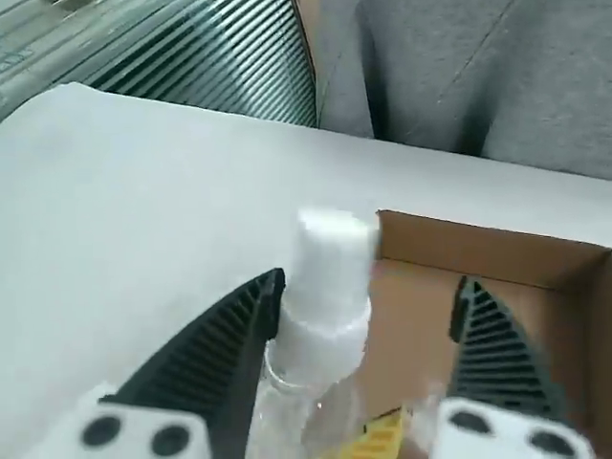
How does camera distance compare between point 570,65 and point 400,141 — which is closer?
point 570,65

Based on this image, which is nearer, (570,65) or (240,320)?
(240,320)

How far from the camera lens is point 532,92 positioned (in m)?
0.363

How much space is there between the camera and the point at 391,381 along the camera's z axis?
29.5 cm

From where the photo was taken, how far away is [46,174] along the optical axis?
51.6 centimetres

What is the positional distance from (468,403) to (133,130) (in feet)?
1.890

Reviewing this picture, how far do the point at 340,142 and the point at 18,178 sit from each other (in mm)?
387

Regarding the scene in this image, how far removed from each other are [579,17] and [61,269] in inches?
18.73

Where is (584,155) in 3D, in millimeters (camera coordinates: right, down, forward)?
(237, -65, 380)

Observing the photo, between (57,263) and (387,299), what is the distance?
0.310m

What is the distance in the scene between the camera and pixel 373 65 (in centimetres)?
44.2

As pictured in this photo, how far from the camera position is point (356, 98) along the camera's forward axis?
47.8 cm

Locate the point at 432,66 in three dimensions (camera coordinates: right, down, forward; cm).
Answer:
(10.8, -15.0, 39.8)

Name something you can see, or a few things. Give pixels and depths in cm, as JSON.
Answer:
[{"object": "box", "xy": [478, 249], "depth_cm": 31.7}]

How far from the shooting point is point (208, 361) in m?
0.093

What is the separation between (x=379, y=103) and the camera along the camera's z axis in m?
0.470

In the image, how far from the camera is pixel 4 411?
0.308m
